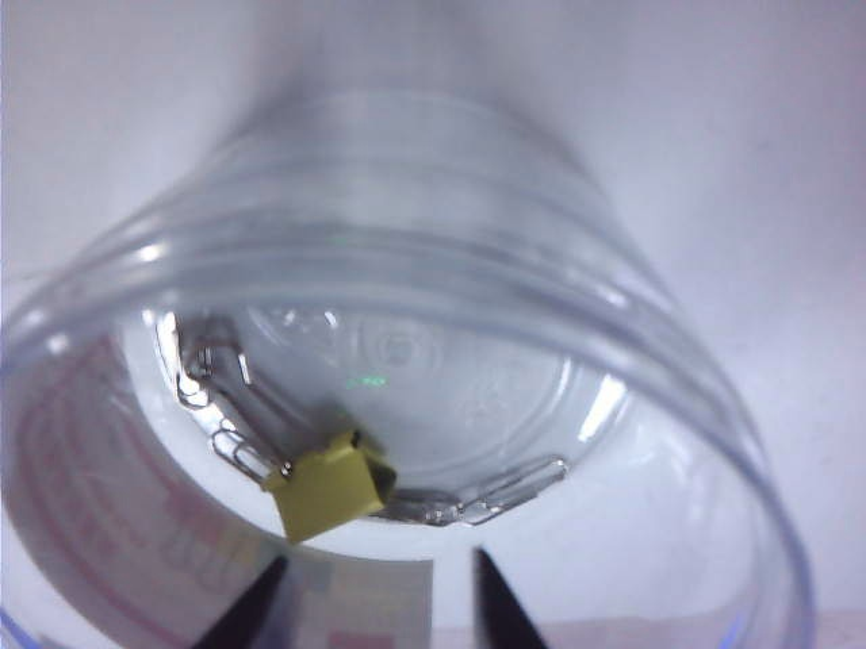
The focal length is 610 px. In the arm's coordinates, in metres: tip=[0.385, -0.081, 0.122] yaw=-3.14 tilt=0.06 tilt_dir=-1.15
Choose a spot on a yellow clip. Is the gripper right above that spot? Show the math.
Yellow clip: at (341, 483)
Going straight down, the gripper lands at: (409, 413)
Gap right in the image ≈ -0.014 m
Gap up in the image ≈ -0.013 m
Image right, in the arm's axes = (cos(yaw), sin(yaw)) = (cos(-3.14), sin(-3.14)) = (-1.000, -0.002)
Image up, in the arm's axes = (-sin(yaw), cos(yaw)) = (0.002, -1.000)
Move = gap right × image right + gap up × image up = -0.014 × (-1.000, -0.002) + (-0.013) × (0.002, -1.000) = (0.014, 0.013) m
New position = tip + move = (0.385, -0.081) + (0.014, 0.013) = (0.399, -0.068) m
Length of the move = √(0.014² + 0.013²) = 0.019 m
Lined up (within 0.02 m)? 0.019 < 0.02, so yes
